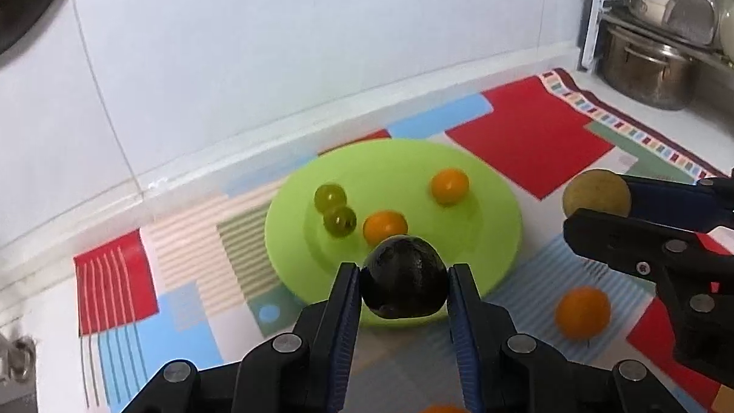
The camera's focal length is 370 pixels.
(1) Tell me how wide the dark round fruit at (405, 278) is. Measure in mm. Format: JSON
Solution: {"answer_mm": 27}
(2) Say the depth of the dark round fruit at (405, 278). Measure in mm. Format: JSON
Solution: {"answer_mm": 106}
